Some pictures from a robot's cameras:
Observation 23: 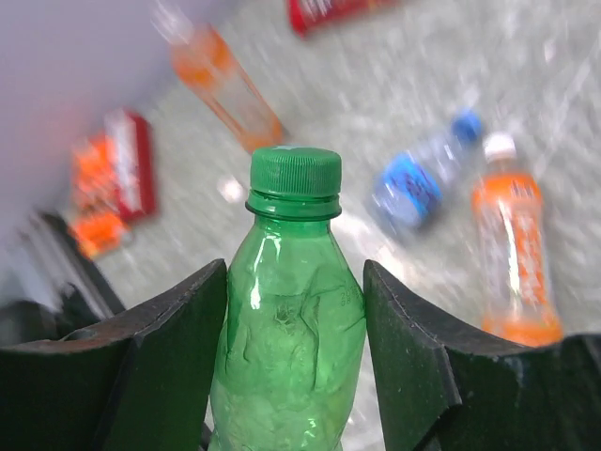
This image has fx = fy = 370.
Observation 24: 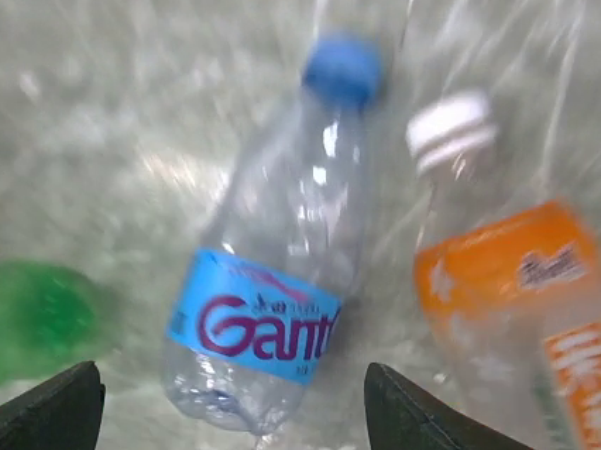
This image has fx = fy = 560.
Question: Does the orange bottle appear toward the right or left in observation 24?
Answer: right

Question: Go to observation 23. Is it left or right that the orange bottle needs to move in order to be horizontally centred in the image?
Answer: right

